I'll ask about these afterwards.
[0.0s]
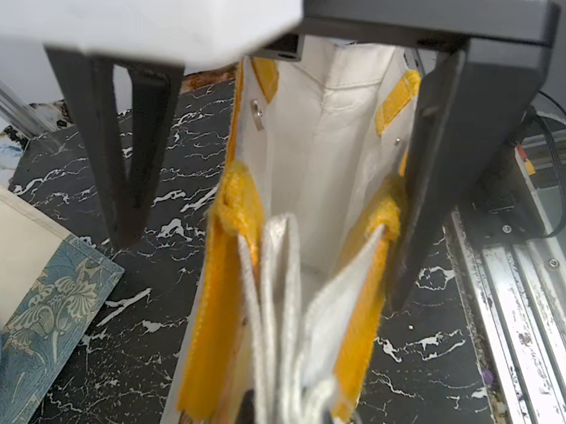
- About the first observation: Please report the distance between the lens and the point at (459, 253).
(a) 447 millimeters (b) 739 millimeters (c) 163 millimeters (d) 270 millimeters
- (a) 447 millimeters
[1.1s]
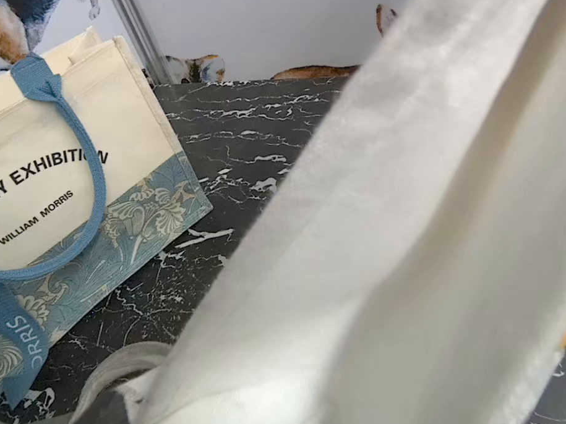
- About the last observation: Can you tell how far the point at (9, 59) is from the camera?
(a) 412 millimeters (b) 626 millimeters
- (b) 626 millimeters
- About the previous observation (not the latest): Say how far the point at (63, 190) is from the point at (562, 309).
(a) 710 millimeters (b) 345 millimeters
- (a) 710 millimeters
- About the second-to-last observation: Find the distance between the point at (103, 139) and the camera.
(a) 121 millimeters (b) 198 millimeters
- (a) 121 millimeters
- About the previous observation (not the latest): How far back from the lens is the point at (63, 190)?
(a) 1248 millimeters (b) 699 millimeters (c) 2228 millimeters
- (b) 699 millimeters
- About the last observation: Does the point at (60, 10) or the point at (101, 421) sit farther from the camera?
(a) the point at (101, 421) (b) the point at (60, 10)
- (b) the point at (60, 10)
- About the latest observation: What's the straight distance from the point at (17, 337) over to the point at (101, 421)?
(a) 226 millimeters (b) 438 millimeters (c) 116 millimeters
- (b) 438 millimeters
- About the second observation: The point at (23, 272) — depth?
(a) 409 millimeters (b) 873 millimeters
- (a) 409 millimeters
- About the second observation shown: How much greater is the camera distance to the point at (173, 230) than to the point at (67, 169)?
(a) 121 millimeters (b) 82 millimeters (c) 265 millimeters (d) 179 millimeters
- (a) 121 millimeters
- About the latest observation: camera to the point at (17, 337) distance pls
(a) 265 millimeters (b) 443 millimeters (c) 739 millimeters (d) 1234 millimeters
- (b) 443 millimeters
